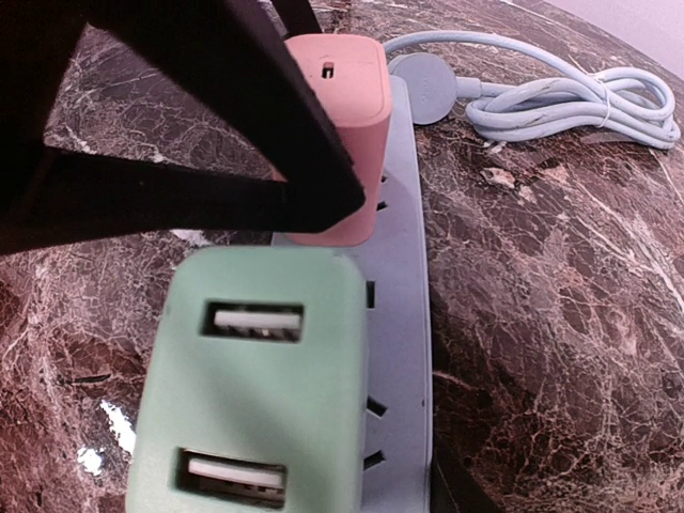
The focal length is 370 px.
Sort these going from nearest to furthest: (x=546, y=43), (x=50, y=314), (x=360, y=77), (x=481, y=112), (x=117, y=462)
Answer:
1. (x=360, y=77)
2. (x=117, y=462)
3. (x=50, y=314)
4. (x=481, y=112)
5. (x=546, y=43)

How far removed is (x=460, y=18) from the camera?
0.268 meters

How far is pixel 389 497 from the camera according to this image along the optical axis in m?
0.067

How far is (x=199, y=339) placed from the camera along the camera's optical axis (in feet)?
0.128

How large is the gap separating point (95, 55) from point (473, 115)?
13.66 inches

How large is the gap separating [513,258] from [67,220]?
0.461 ft

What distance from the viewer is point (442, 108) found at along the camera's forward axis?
0.541 ft

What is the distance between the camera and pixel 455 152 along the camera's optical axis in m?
0.164

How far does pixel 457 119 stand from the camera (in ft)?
0.588

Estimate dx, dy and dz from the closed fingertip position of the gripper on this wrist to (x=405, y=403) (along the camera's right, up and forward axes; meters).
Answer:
(0.016, 0.019, -0.016)

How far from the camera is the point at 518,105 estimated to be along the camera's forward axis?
0.168 m

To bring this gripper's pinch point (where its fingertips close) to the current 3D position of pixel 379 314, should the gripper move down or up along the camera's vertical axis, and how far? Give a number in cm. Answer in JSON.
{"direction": "up", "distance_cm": 3.8}

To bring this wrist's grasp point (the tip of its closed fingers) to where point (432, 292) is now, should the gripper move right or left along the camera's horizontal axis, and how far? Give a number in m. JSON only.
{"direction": "right", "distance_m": 0.035}

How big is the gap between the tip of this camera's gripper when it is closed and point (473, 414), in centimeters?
4.4

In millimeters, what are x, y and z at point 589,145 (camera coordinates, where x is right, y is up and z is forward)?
(149, 65, 170)

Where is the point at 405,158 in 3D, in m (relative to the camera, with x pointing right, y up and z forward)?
(0.024, 0.033, 0.117)

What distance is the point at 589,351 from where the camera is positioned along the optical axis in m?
0.108

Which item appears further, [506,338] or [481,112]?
[481,112]

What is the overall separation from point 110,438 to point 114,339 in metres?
0.037

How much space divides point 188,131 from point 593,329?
0.212 m

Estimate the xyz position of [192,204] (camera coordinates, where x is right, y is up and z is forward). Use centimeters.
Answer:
(-2.4, 0.9, 6.1)

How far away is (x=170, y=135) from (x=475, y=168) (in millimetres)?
159

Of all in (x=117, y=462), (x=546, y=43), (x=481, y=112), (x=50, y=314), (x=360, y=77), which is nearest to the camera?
(x=360, y=77)

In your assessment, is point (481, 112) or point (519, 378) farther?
point (481, 112)

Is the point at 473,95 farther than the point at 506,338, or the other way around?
the point at 473,95

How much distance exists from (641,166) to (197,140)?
259 millimetres

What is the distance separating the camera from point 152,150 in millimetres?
174
